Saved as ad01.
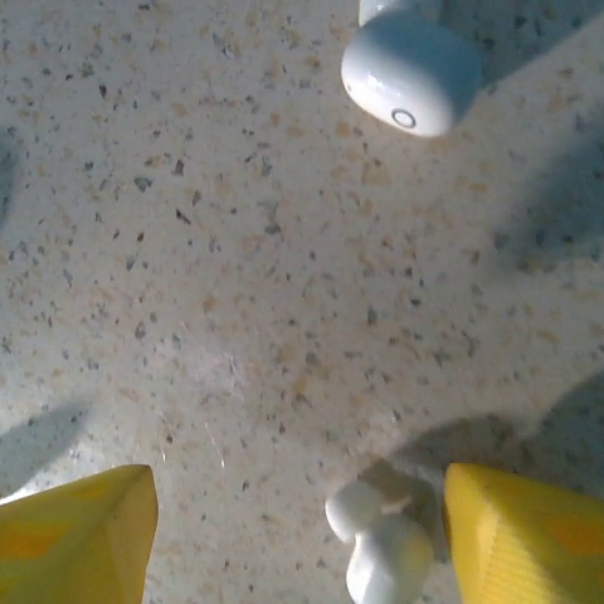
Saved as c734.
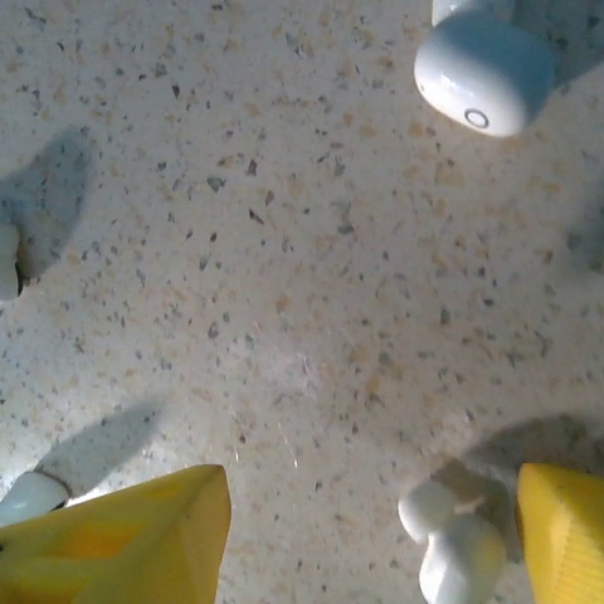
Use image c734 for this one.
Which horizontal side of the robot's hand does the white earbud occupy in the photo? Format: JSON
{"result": "right"}
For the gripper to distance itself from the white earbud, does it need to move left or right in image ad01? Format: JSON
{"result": "left"}
